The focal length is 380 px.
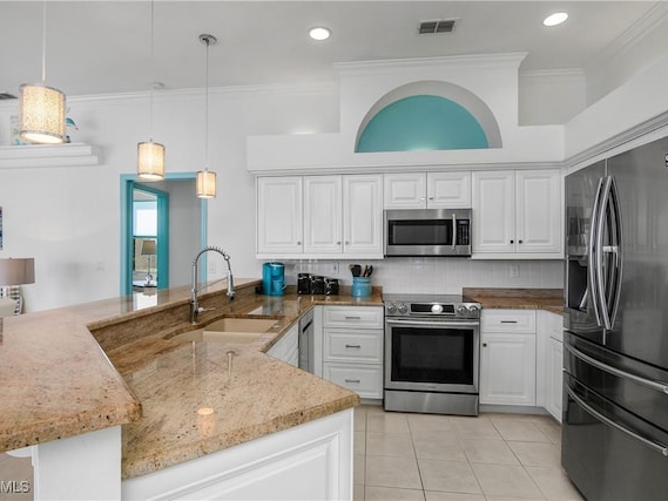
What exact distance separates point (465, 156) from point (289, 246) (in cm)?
180

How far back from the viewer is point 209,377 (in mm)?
1265

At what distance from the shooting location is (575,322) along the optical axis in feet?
7.15

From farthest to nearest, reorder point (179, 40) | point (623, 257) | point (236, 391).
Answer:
point (179, 40)
point (623, 257)
point (236, 391)

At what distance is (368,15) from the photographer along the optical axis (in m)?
2.80

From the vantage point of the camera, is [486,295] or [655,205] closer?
[655,205]

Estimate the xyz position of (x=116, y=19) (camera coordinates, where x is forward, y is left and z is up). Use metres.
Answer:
(2.81, 1.63, 1.74)

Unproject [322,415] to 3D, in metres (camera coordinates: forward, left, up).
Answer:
(1.01, 0.03, -0.44)

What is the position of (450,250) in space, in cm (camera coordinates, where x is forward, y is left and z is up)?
(342, -103, 0)

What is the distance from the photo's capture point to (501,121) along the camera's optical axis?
11.3 ft

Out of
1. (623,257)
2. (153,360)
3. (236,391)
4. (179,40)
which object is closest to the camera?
(236,391)

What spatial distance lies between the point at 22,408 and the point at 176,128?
405 centimetres

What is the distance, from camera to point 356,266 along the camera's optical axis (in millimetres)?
3716

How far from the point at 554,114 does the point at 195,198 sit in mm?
4992

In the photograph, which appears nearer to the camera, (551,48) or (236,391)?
(236,391)

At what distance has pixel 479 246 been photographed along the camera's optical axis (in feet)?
11.4

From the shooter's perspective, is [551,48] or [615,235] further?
[551,48]

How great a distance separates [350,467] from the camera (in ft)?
3.52

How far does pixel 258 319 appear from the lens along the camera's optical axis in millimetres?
2536

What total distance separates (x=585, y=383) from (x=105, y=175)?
4787mm

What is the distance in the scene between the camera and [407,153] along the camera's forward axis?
3.44 metres

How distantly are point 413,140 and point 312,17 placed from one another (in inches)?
61.3

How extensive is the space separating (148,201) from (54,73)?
8.99 feet
